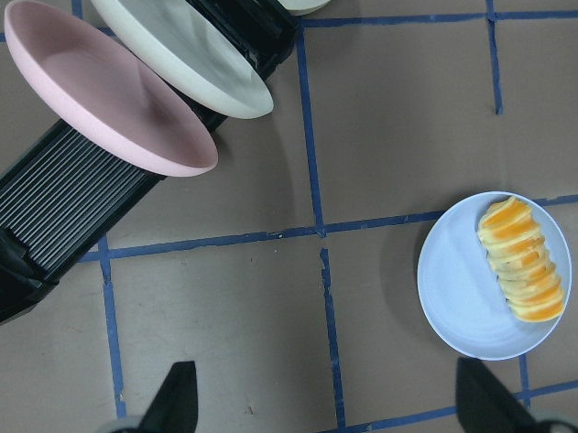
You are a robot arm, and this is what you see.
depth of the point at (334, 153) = 0.500 m
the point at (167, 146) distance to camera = 0.374 m
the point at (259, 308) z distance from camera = 0.485 m
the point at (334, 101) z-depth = 0.500 m
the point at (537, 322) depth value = 0.523 m
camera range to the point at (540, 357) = 0.541 m
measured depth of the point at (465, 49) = 0.526 m
